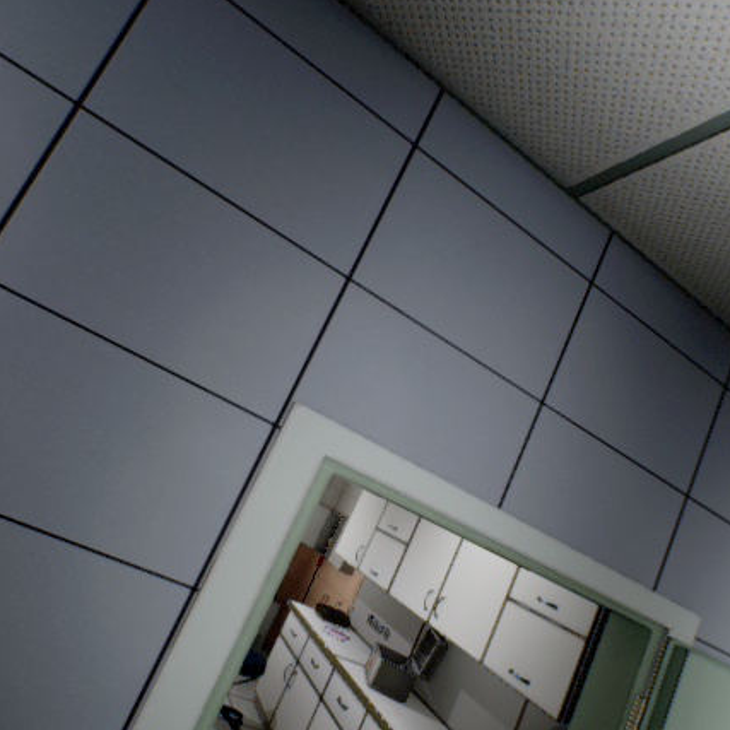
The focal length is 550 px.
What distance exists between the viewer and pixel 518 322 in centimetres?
190

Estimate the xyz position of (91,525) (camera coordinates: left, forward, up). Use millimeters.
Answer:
(691, 1336, -408)

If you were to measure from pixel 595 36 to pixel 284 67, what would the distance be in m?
0.82

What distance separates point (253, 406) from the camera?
1518 mm

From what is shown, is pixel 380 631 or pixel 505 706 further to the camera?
pixel 380 631

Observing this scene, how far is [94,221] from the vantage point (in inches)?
54.7

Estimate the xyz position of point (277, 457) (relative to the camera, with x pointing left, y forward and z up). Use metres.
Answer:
(0.25, 1.50, -0.26)

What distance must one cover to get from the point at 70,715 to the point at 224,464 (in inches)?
28.3

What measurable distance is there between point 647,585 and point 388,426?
1.27m

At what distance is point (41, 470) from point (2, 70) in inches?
37.8

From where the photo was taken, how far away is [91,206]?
1389 millimetres

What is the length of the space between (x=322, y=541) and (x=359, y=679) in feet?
9.12

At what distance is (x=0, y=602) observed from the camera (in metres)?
1.25

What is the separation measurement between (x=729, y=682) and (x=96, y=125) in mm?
2823

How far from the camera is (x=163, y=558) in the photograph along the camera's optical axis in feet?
4.58

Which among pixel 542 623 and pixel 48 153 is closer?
pixel 48 153

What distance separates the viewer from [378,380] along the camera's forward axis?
167 cm

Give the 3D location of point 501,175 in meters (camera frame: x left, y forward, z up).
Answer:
(-0.46, 1.90, 0.63)

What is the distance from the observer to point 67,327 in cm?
135

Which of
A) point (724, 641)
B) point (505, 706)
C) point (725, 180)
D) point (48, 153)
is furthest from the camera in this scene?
point (505, 706)

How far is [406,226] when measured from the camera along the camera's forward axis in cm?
174

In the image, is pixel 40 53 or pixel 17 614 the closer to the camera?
pixel 17 614

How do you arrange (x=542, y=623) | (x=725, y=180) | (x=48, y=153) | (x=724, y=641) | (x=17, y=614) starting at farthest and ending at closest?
(x=542, y=623)
(x=724, y=641)
(x=725, y=180)
(x=48, y=153)
(x=17, y=614)
